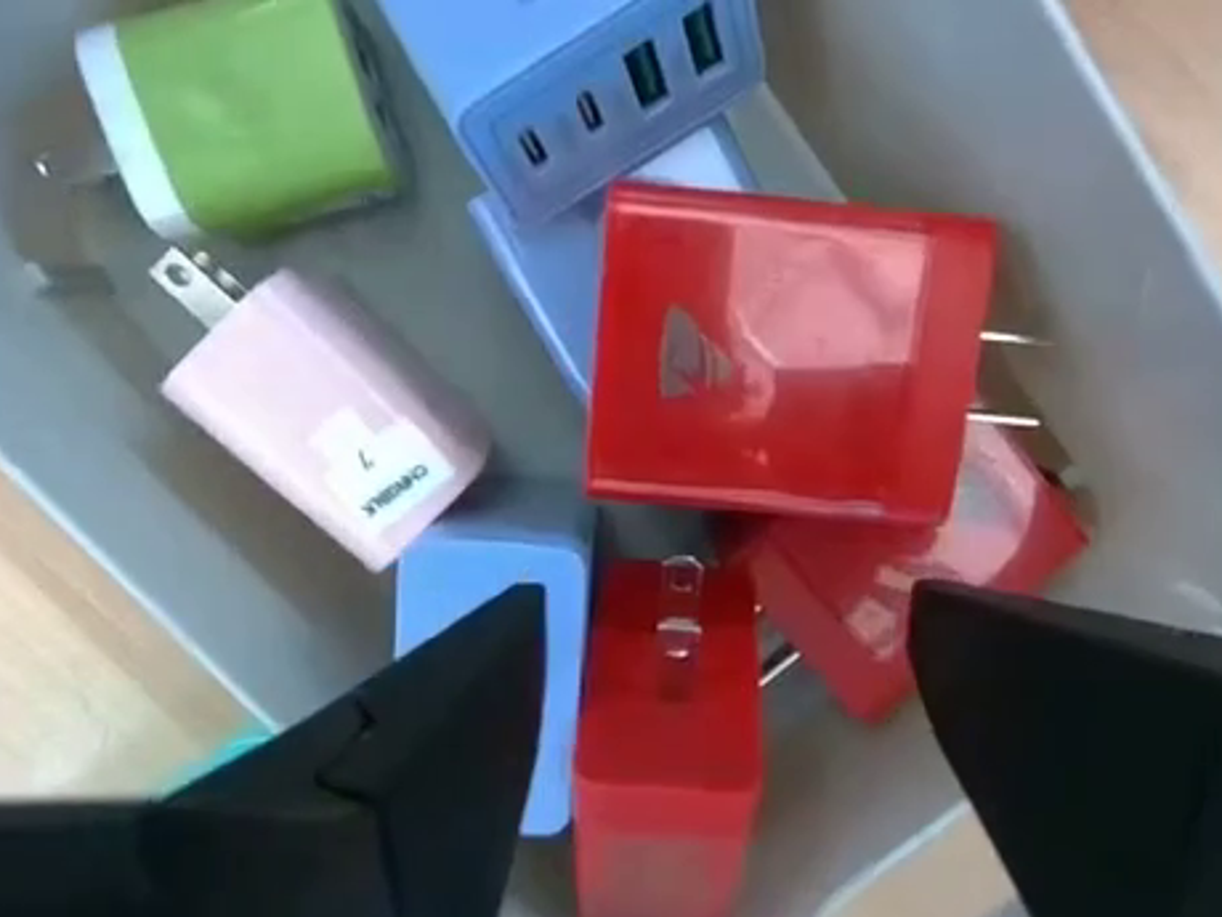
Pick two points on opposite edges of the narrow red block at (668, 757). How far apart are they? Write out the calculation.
Physical size ~ 2.7 cm
Opposite edges: (575, 755), (761, 760)
Size in pixels = sqrt((761 - 575)**2 + (760 - 755)**2) = 186 px
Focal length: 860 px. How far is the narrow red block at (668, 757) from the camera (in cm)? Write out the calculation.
Distance = focal length * physical size / size in pixels = 860 * 2.7 / 186 = 12.5 cm
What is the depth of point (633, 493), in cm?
12.5
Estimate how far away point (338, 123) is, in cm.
13.0
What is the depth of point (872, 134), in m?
0.14
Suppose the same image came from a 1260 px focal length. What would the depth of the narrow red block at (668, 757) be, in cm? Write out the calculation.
Distance = focal length * physical size / size in pixels = 1260 * 2.7 / 186 = 18.3 cm
